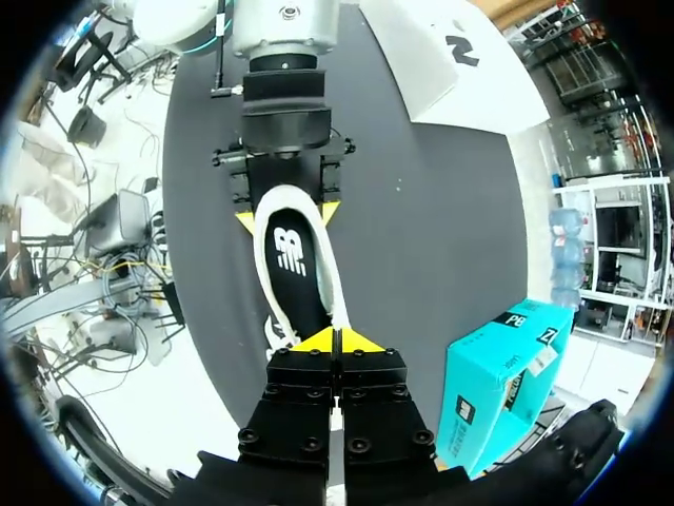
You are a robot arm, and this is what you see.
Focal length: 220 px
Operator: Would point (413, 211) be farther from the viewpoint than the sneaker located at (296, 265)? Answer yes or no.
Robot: Yes
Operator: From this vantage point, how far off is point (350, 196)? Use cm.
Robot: 30.3 cm
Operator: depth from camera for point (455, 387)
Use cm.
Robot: 32.2 cm
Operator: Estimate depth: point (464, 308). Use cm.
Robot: 35.8 cm
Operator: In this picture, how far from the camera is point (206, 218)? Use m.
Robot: 0.264 m
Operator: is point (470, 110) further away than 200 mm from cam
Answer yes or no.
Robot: Yes
